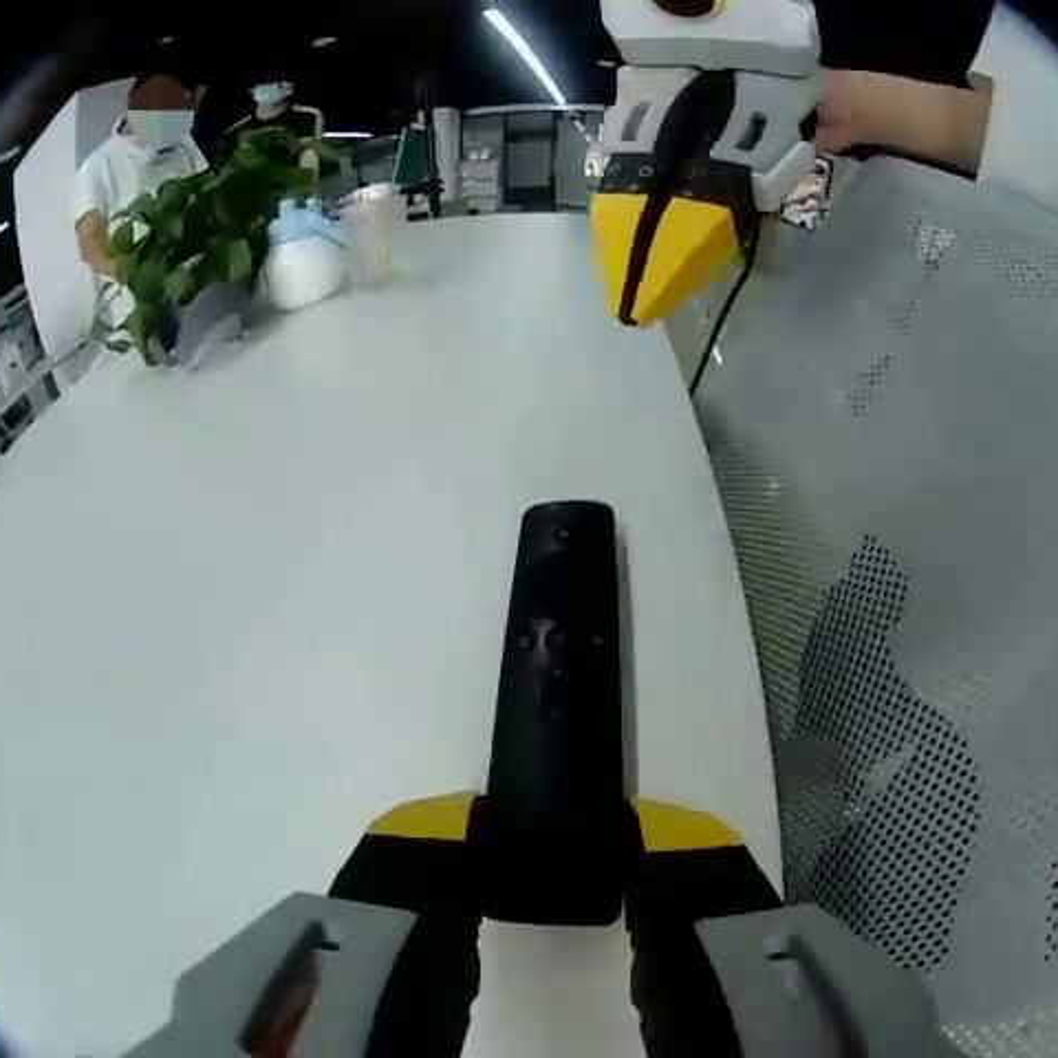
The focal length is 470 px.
Width-wise, the long black remote comes in at four centimetres.
The camera sees the long black remote at a depth of eleven centimetres.
